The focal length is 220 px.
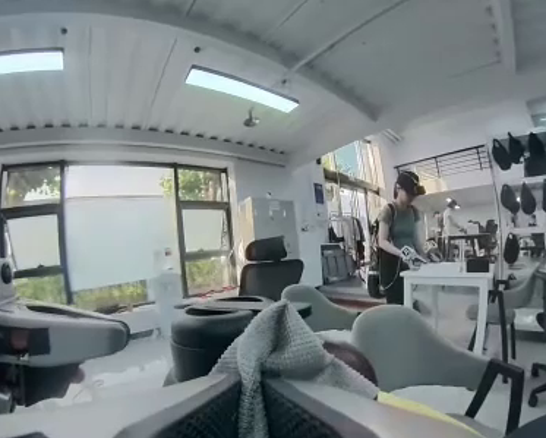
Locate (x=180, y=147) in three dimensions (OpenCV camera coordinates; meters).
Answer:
(-1.355, -1.116, 3.190)

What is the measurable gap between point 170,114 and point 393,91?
9.384 ft

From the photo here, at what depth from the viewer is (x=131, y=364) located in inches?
67.13

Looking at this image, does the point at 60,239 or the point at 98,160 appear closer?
the point at 60,239

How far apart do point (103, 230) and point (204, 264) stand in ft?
5.473

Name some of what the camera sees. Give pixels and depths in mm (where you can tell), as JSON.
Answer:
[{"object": "trash can", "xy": [215, 334]}, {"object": "cloth", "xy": [259, 434], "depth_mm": 77}]

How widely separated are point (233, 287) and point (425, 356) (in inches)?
131.88

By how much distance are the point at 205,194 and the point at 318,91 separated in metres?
2.346

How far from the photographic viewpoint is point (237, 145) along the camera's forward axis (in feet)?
12.536

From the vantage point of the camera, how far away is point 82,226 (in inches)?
97.85

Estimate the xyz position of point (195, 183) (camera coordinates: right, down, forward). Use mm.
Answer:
(-1290, -619, 3651)

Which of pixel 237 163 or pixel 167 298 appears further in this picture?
pixel 237 163

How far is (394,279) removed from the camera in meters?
1.673

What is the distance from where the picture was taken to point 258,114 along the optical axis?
121.70 inches

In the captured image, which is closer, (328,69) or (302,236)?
(328,69)

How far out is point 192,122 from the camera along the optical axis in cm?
298.2

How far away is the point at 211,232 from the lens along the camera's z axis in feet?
12.210

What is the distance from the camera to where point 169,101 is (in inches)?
97.09
